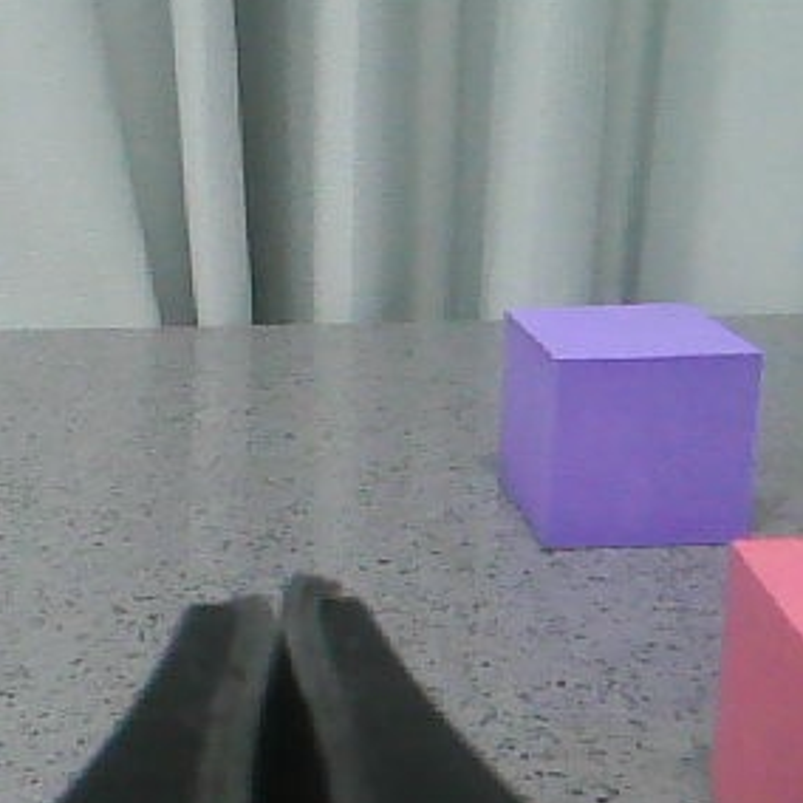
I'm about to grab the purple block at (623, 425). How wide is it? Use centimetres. 8.0 cm.
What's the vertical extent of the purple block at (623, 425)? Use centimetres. 6.0 cm.
